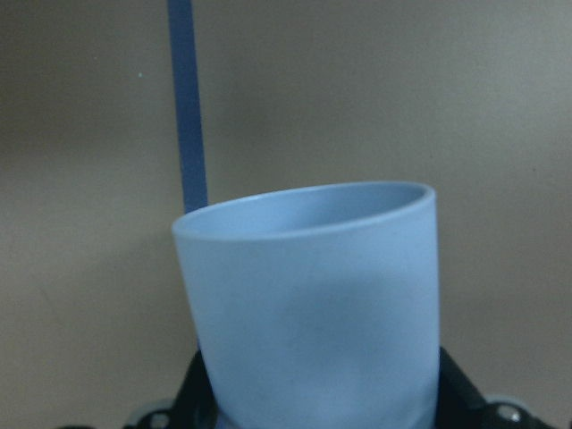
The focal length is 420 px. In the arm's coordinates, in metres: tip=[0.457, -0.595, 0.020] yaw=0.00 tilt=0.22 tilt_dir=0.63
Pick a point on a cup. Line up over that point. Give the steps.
Cup: at (314, 304)
Where the gripper would land: (318, 365)
Offset right in the picture ≈ -0.011 m
Offset up in the picture ≈ 0.032 m
Picture right, in the arm's axes = (cos(yaw), sin(yaw)) = (cos(0.00), sin(0.00)) = (1.000, 0.000)
Picture up, in the arm's axes = (-sin(yaw), cos(yaw)) = (0.000, 1.000)
Move = offset right × picture right + offset up × picture up = -0.011 × (1.000, 0.000) + 0.032 × (0.000, 1.000) = (-0.011, 0.032) m
Goal = tip + move = (0.457, -0.595) + (-0.011, 0.032) = (0.446, -0.563) m
Length of the move = √((-0.011)² + 0.032²) = 0.034 m
Lined up already (within 0.02 m)? 0.034 ≥ 0.02, so no
